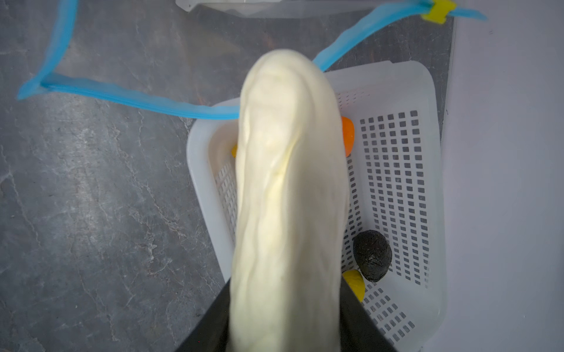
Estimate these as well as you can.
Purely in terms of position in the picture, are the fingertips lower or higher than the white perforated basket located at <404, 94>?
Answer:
lower
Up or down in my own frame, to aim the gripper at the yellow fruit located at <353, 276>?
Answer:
down
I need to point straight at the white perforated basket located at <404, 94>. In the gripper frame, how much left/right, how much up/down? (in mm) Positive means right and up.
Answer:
+144, +56
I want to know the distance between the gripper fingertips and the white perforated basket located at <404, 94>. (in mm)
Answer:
241
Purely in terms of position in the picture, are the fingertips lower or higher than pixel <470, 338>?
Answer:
higher
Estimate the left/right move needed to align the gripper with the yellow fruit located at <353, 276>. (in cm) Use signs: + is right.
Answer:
+11.2
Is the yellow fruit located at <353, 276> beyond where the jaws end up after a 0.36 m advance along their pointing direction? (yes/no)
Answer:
no
